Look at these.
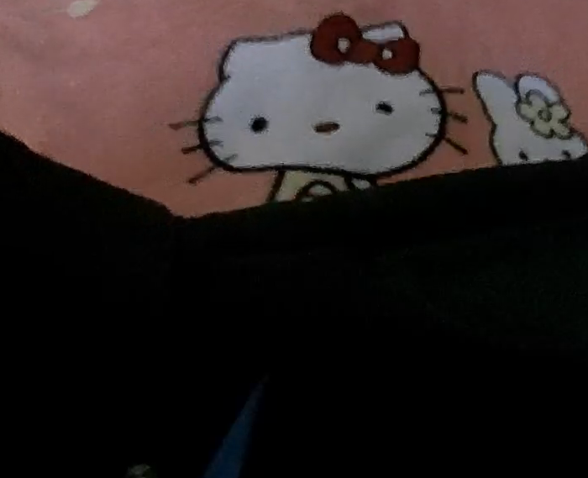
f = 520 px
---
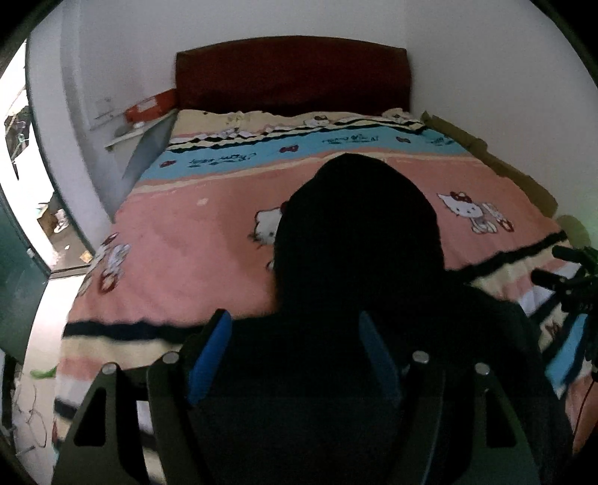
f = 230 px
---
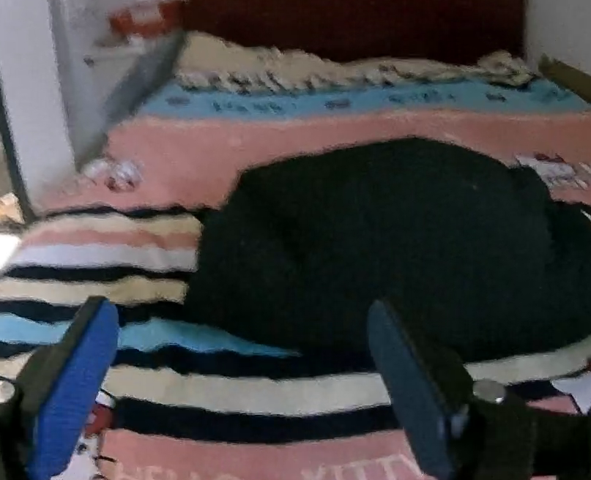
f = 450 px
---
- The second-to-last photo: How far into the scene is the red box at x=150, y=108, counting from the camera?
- about 85 centimeters
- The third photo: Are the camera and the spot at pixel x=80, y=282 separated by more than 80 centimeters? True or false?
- false
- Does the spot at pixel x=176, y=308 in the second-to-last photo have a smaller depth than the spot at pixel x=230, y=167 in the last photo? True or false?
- true
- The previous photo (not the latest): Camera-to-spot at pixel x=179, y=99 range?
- about 98 centimeters
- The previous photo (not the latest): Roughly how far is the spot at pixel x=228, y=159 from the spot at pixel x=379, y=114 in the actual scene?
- about 106 centimeters
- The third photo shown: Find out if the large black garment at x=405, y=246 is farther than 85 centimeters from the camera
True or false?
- false
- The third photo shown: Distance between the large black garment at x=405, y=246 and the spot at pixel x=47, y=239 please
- about 55 centimeters
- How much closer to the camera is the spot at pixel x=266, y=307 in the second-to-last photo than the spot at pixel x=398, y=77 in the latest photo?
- 120 centimeters
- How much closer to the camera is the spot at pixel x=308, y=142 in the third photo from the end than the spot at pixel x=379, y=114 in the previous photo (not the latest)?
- 96 centimeters
